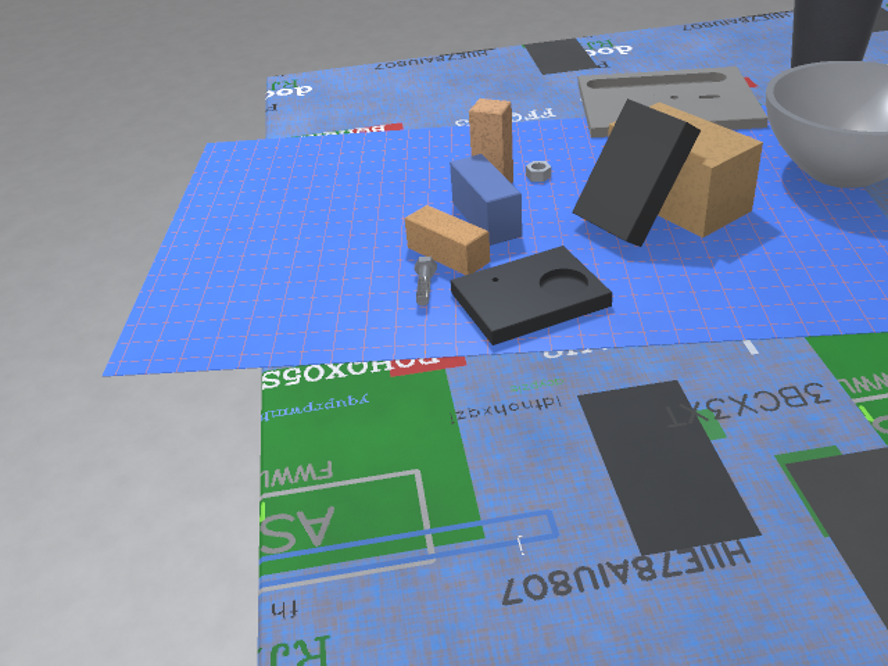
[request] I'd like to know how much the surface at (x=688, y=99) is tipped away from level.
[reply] 0 degrees
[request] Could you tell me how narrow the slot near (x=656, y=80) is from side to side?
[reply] 20 mm
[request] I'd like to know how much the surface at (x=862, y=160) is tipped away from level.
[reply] 65 degrees
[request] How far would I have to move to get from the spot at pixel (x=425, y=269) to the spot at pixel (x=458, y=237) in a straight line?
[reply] 28 mm
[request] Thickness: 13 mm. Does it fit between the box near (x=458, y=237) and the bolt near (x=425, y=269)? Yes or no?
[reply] no
